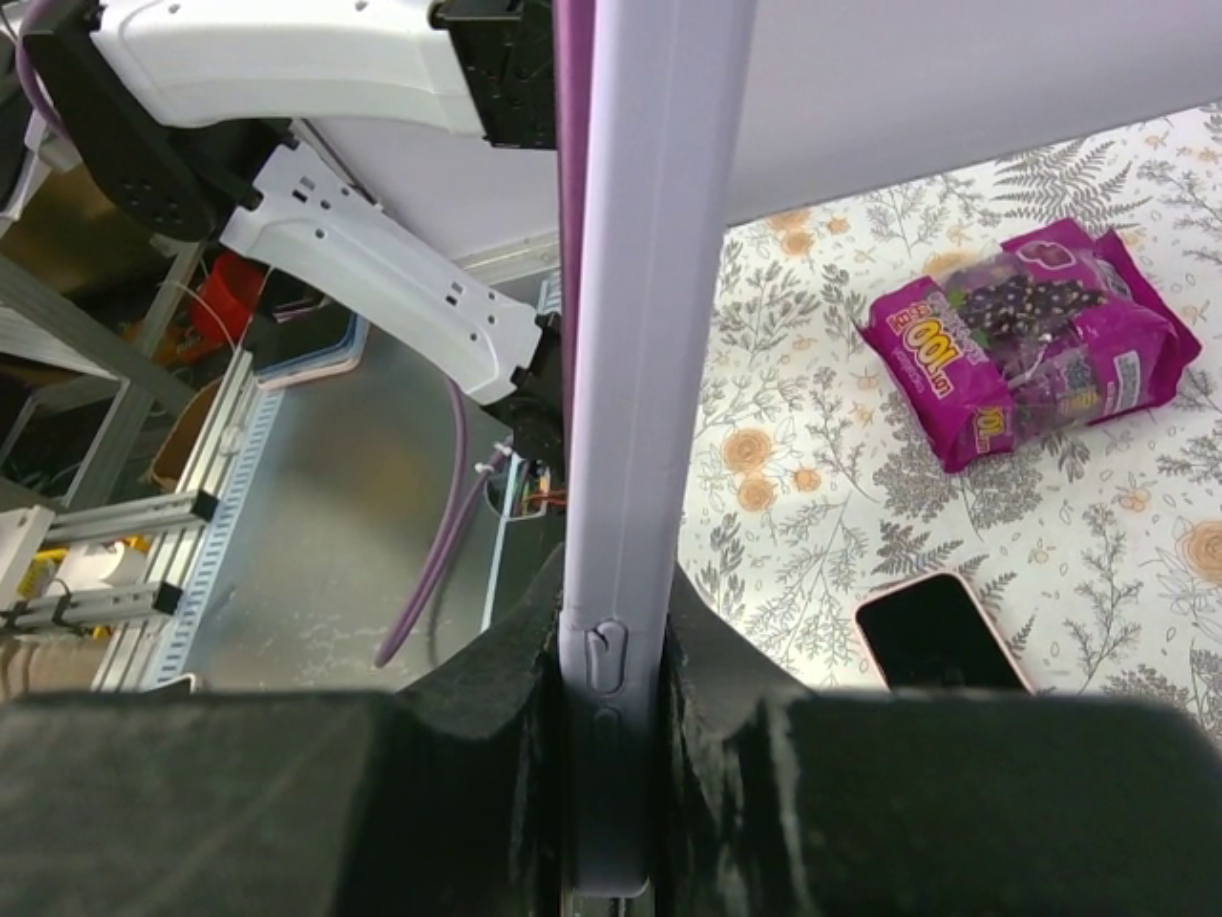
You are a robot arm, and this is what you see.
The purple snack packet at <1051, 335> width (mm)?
162 mm, roughly.
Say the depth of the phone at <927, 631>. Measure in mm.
458 mm, roughly.
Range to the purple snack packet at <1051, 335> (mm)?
About 454 mm.
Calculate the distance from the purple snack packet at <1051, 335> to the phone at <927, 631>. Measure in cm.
About 19.6 cm, straight-line.
